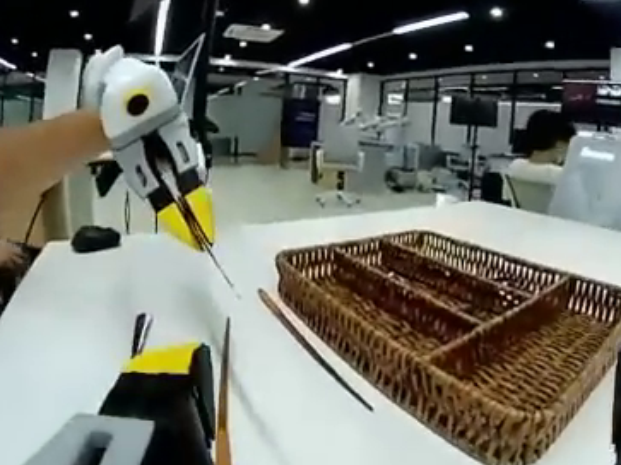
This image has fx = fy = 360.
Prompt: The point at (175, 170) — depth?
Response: About 319 mm from the camera.

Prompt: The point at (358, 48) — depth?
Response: About 5042 mm from the camera.

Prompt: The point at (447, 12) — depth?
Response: About 3931 mm from the camera.

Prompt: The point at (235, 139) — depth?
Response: About 5729 mm from the camera.

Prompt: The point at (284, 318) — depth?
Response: About 384 mm from the camera.

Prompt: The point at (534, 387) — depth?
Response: About 233 mm from the camera.

